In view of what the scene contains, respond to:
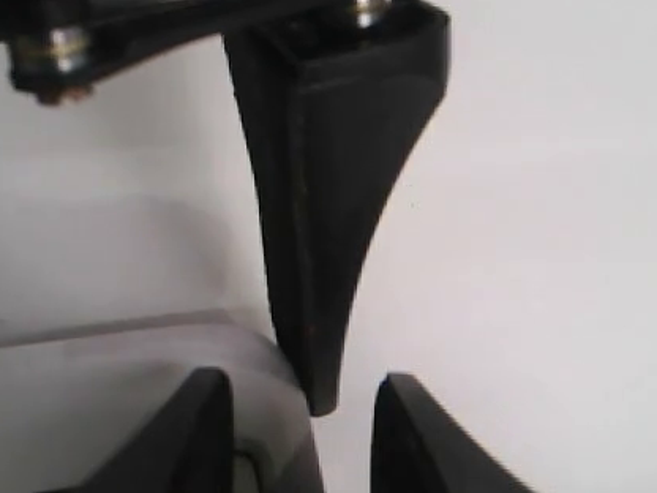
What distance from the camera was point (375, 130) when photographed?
0.096 m

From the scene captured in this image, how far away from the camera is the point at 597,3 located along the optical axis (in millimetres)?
200

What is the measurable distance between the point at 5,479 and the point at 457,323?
0.088 m

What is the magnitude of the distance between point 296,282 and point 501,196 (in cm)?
7.5

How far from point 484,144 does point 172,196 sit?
7.0 centimetres

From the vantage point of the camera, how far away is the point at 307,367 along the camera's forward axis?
0.400 ft

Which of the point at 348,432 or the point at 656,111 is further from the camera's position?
the point at 656,111

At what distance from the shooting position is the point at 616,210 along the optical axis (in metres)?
0.175

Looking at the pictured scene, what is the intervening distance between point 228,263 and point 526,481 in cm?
7.0

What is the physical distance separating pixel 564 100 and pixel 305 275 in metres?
0.103

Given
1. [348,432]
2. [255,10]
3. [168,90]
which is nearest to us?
[255,10]

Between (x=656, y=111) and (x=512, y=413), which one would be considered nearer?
(x=512, y=413)

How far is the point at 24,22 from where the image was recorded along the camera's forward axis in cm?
7.2

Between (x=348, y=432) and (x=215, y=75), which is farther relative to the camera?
(x=215, y=75)

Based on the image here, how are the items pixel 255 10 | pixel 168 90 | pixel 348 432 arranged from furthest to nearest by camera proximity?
pixel 168 90 > pixel 348 432 > pixel 255 10

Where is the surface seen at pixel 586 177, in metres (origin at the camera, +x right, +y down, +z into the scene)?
(0.057, -0.015, 0.178)

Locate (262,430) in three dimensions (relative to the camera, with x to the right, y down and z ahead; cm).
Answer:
(-1.0, 2.8, 11.7)

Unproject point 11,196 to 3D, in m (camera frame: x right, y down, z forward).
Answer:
(-0.063, -0.010, 0.153)

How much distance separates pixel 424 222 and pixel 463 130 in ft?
0.086

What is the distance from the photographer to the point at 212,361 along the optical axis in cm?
12.1

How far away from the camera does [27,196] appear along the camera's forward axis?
154 millimetres

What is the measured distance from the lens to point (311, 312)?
115mm

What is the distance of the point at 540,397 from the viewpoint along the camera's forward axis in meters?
0.155
